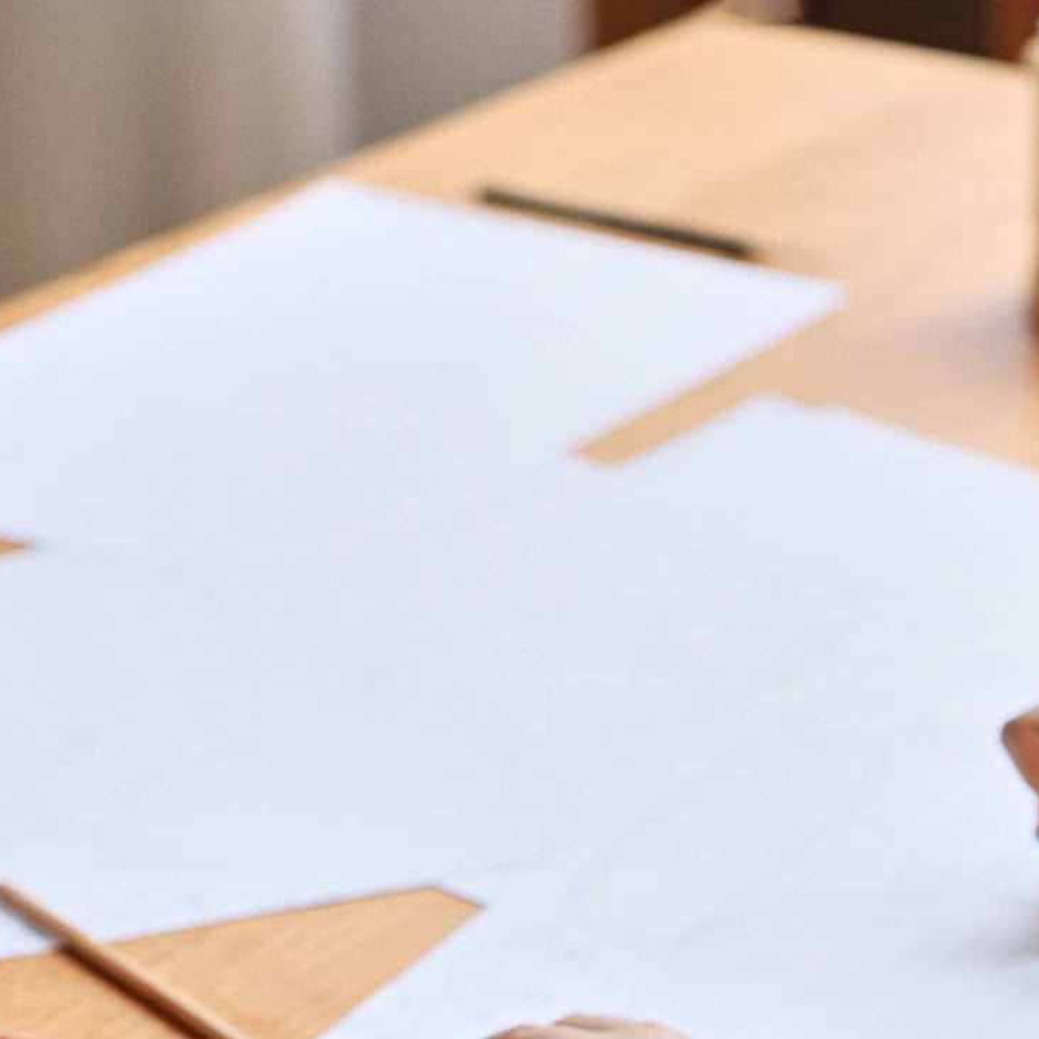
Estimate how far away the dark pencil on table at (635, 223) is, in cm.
228.3
